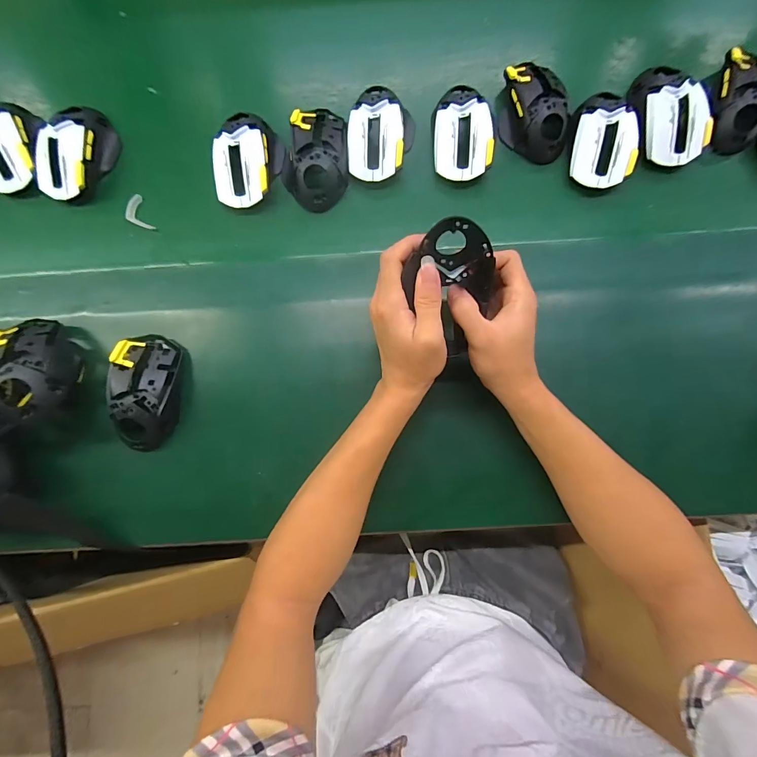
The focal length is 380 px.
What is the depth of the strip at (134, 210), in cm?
44.0
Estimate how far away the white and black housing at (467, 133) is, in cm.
42.8
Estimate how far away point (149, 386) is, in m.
0.38
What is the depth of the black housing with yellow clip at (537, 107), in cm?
43.2
